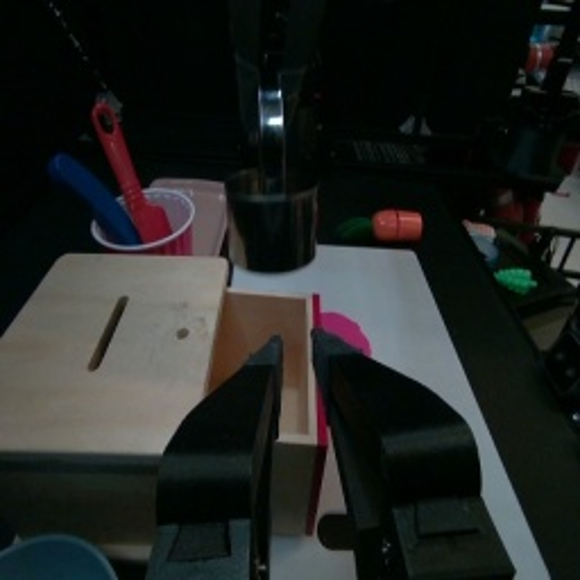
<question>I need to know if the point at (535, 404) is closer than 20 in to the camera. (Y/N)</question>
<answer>Y</answer>
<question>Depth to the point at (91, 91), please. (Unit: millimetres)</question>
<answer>The point at (91, 91) sits about 763 mm away.</answer>
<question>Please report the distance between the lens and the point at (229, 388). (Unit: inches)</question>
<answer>About 3.9 in from the camera.</answer>
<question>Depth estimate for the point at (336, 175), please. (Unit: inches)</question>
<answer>Close to 28.3 in.</answer>
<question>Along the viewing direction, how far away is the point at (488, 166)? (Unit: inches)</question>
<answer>About 31.4 in from the camera.</answer>
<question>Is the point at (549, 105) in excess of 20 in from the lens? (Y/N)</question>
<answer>Y</answer>
